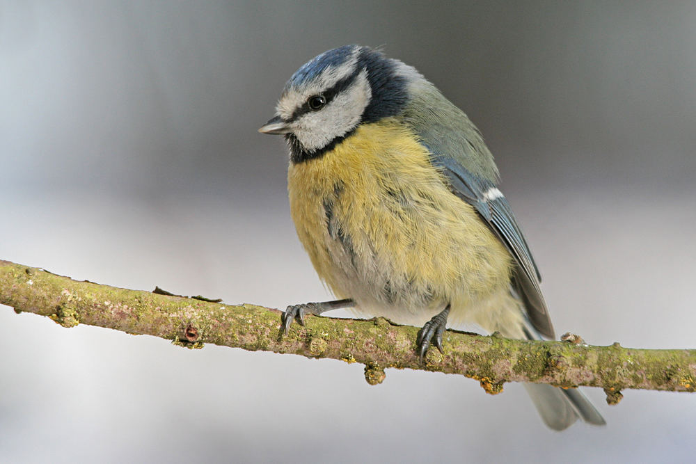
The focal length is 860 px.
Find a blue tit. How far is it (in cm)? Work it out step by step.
Location: (406, 209)
Endpoints: (301, 67), (568, 424)
Size in the image = √((568 − 301)² + (424 − 67)²) = 446 px
True size ≈ 10.8 cm
Depth = focal length × true size / size in the image = 860 × 10.8 / 446 = 20.8 cm
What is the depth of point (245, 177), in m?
0.28
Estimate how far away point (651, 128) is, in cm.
28.9
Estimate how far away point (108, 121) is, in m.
0.29
